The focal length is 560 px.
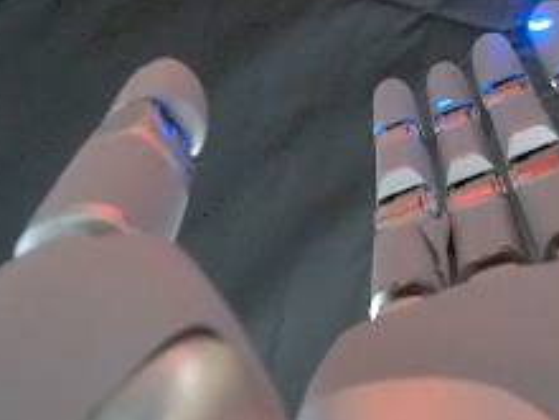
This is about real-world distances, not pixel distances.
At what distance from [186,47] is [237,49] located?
0.074 meters

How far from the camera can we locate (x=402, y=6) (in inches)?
25.03

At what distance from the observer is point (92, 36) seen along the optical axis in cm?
83.7

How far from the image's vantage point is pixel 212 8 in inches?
29.46

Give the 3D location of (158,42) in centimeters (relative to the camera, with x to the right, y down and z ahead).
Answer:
(-15.2, -20.7, 78.9)

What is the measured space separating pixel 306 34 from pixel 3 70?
0.478 metres

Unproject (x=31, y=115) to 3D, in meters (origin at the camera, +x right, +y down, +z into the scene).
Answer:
(-0.335, -0.129, 0.896)

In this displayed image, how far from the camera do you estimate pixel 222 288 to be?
2.567ft

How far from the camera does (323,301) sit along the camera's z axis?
72.3 centimetres

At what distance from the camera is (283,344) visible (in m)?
0.754

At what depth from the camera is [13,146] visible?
36.03 inches

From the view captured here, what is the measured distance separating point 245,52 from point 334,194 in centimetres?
20.3

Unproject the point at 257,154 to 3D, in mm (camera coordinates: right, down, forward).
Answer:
(-21, -67, 740)

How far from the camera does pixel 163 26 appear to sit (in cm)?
78.3

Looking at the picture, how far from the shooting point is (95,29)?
835mm
